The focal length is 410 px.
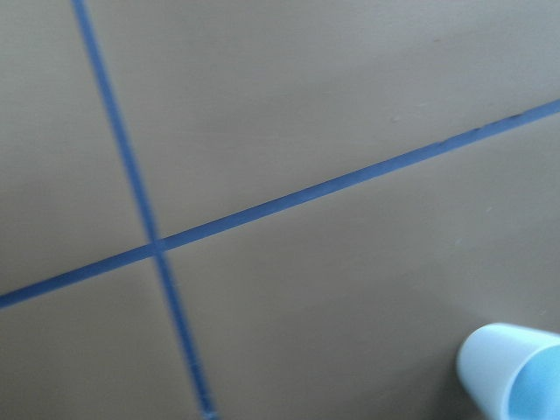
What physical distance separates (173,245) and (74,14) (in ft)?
0.658

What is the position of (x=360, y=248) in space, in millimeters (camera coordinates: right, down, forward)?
(62, 28, 315)

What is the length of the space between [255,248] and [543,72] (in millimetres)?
269

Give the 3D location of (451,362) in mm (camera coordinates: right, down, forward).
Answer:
(131, 116, 311)

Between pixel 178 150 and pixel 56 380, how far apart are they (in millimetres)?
199

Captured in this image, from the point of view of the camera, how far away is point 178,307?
0.312 meters

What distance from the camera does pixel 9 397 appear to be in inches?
12.07

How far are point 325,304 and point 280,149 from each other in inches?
4.96

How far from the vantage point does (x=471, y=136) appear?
32.0cm

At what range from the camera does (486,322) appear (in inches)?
12.31

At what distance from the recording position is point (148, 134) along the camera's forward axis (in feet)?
1.045

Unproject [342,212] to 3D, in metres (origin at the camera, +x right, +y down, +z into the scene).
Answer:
(0.049, 0.000, 0.317)

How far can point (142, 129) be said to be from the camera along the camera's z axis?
0.319 meters

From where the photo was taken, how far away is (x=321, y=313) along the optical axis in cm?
31.2

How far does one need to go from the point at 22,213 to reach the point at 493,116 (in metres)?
0.377

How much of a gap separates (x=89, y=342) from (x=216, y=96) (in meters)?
0.213

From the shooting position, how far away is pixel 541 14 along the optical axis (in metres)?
0.326

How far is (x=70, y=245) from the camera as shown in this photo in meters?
0.314
